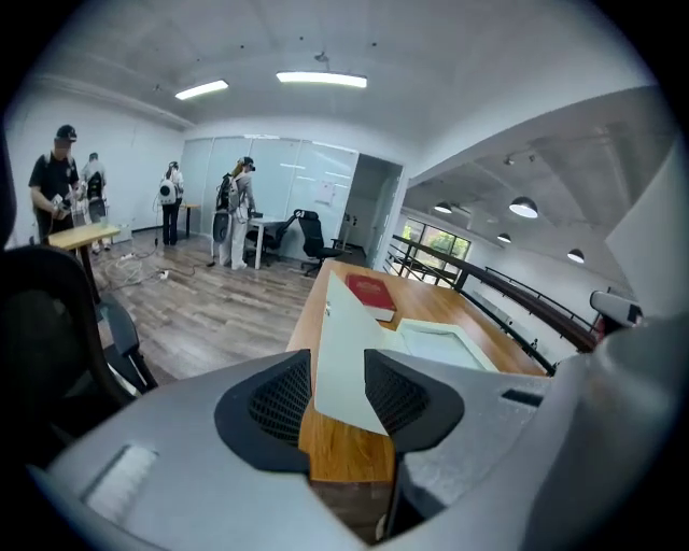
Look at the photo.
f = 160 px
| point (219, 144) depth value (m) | 2.451 |
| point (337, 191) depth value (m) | 2.838 |
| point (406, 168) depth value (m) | 2.632 |
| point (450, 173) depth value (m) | 3.714 |
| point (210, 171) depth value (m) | 2.636 |
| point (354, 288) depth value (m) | 0.602 |
